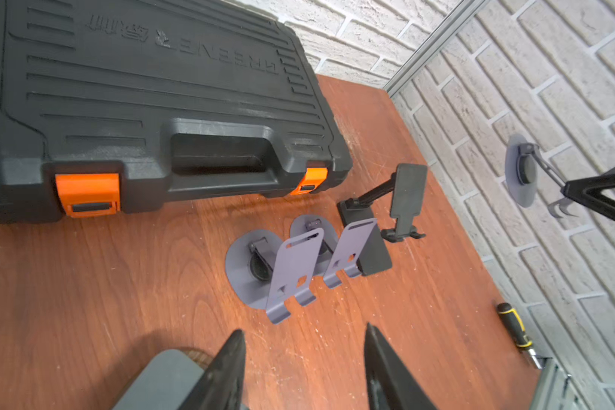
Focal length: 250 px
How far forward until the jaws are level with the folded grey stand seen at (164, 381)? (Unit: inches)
2 in
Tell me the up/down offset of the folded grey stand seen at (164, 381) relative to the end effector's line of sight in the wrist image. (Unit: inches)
5 in down
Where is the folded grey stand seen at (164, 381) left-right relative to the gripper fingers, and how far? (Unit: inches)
4 in left
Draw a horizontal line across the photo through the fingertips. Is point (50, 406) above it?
no
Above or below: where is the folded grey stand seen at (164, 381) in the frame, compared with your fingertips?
below
